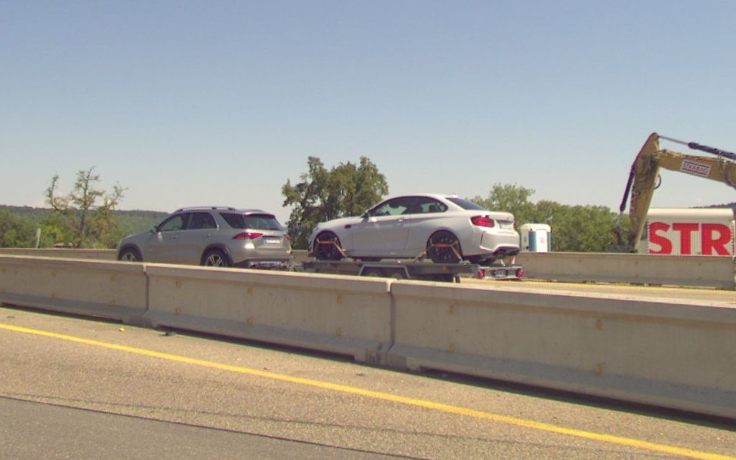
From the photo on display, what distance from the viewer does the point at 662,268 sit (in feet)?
63.7

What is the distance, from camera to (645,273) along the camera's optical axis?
19.7 meters

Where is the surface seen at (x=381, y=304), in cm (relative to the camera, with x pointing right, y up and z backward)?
(13, -68, -723)

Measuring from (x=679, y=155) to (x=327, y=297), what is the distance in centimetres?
2010

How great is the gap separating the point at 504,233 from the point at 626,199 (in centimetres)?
1396

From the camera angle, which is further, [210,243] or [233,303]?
[210,243]

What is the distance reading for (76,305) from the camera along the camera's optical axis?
10.5 metres

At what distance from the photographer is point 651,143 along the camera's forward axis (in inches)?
998

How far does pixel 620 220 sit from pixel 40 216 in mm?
60984

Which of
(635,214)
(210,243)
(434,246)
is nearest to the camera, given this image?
(434,246)

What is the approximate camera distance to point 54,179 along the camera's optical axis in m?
72.3

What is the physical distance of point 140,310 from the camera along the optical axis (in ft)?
31.7

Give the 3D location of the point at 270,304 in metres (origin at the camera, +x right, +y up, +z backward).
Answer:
(-1.06, -0.78, -8.20)

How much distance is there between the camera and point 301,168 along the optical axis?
72136 mm

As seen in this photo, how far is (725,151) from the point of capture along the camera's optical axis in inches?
942

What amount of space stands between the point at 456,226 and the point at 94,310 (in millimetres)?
6593

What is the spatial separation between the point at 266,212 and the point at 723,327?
12.4 m

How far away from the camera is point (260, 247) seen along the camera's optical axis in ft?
53.9

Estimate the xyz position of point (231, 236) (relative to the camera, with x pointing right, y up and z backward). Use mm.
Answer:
(-3090, -151, -16828)

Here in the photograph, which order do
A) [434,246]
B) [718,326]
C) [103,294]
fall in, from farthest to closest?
1. [434,246]
2. [103,294]
3. [718,326]

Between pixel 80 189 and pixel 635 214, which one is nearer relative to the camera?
pixel 635 214

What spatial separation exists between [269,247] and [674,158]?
14.8 meters

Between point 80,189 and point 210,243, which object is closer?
point 210,243
